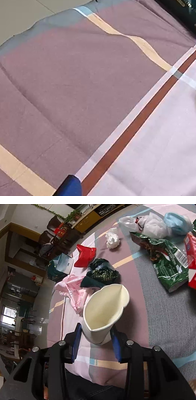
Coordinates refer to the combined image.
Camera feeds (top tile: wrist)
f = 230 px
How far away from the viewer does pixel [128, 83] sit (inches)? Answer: 9.6 in
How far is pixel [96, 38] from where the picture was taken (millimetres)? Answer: 272 mm
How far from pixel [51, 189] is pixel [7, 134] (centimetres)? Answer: 5.7 cm
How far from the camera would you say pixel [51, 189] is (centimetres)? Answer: 16.2 cm
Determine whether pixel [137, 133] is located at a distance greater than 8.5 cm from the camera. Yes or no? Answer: Yes
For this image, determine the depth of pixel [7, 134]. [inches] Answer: 7.0 in
